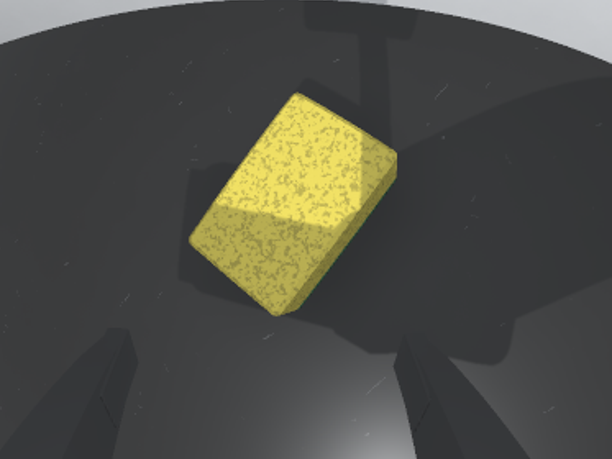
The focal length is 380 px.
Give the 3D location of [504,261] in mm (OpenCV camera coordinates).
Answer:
(102, 14, 176)

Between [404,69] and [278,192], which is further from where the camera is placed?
[404,69]

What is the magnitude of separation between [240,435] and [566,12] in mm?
526

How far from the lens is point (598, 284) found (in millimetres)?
162

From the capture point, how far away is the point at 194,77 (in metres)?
0.229

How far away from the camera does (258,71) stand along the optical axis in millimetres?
219

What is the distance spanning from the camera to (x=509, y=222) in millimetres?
177

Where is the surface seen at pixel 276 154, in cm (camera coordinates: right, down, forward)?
(-1.3, -3.3, 16.5)

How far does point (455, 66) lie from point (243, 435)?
0.797 feet

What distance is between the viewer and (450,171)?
187 mm

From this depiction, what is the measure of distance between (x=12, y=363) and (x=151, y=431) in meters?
0.158

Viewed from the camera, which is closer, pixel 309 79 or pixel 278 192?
pixel 278 192

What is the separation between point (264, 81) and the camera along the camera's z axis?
0.712ft

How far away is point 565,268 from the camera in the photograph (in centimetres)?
16.7

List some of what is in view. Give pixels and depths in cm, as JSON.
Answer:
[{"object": "sponge", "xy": [296, 204], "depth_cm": 16.0}]

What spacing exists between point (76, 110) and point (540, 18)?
1.659 ft

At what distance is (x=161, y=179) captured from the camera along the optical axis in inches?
8.82
